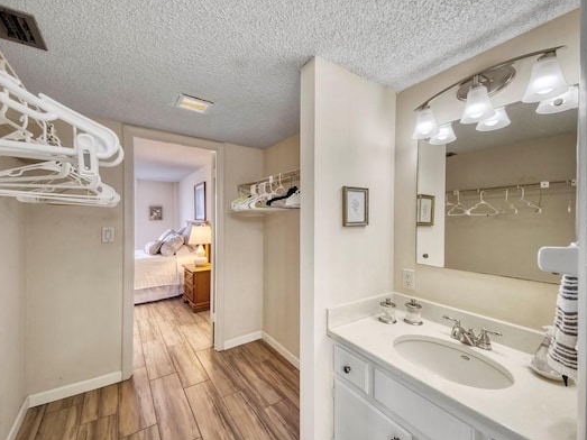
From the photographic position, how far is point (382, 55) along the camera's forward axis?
128 cm

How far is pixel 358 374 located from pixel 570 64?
5.24 feet

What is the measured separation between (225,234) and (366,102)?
1821 millimetres

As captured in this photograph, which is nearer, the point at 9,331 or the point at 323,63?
the point at 323,63

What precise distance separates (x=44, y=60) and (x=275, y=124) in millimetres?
1391

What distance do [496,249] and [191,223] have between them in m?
5.06

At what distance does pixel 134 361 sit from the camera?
241cm

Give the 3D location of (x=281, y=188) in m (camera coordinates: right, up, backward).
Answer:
(-0.10, 0.26, -2.10)

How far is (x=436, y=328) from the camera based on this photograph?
1.33m

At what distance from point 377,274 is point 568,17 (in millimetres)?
1408

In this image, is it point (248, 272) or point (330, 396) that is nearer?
point (330, 396)

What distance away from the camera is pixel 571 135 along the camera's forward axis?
1.02m

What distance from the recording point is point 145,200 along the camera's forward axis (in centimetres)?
620

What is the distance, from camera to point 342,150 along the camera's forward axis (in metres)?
1.37

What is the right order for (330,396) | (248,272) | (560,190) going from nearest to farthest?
(560,190) < (330,396) < (248,272)

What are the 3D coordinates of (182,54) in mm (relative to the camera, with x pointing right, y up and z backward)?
(-542, 809, -1253)

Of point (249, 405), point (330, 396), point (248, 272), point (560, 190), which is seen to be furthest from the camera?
point (248, 272)

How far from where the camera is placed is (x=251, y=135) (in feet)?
7.92

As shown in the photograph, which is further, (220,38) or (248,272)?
(248,272)

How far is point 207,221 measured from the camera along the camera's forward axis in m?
4.49

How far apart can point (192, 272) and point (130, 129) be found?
2206 mm

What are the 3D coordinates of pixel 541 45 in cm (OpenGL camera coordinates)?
(108, 76, -110)

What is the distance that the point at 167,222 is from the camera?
6474mm
